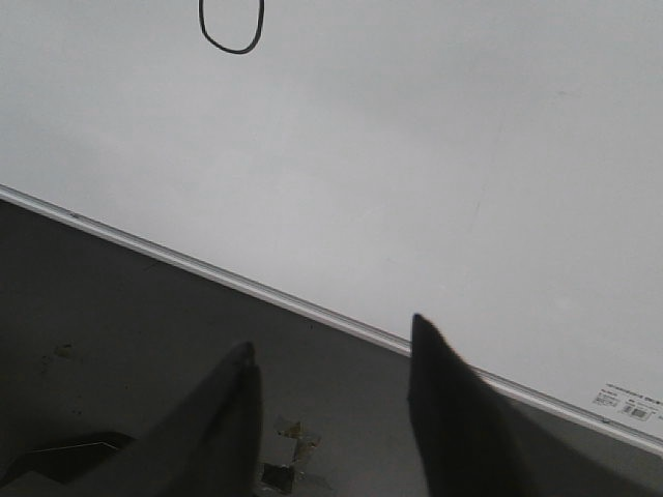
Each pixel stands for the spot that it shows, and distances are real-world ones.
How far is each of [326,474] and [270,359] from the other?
264mm

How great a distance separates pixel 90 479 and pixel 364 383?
111.7cm

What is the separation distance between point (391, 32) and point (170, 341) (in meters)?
0.989

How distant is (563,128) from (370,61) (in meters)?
0.133

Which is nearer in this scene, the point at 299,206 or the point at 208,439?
the point at 208,439

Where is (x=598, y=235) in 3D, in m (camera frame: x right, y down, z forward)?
(0.189, -0.001, 0.359)

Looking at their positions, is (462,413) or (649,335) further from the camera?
(649,335)

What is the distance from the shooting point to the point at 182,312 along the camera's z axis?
1.182 metres

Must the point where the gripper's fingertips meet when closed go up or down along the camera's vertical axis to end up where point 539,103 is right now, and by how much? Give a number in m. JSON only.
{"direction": "up", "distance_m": 0.117}

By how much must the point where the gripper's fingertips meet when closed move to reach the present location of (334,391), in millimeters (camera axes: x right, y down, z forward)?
(10, 311, 1012)

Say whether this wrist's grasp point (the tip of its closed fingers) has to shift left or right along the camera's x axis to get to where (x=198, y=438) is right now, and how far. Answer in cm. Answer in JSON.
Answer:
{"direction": "left", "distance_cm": 2.2}

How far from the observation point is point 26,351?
1138 millimetres

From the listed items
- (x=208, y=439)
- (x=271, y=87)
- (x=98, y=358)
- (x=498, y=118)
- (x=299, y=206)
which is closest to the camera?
(x=208, y=439)

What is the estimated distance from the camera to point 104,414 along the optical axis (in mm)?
1093

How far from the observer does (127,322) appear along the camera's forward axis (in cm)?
117.1

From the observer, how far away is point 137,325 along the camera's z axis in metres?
1.169

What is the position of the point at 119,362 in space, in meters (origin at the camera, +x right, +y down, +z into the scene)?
(-0.462, 0.280, 1.139)

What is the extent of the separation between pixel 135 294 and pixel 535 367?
0.979 metres

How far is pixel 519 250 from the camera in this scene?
15.17 inches

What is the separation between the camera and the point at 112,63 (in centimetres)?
40.8

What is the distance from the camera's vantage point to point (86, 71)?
419 mm

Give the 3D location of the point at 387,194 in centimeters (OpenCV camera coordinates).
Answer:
(4.6, -3.3, 39.3)

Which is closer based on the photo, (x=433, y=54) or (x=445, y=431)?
(x=445, y=431)

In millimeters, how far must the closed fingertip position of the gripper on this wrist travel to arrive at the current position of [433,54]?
269

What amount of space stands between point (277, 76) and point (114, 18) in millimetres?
133

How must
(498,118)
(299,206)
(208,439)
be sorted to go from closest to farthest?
(208,439), (498,118), (299,206)

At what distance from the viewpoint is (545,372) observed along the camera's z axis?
439 mm
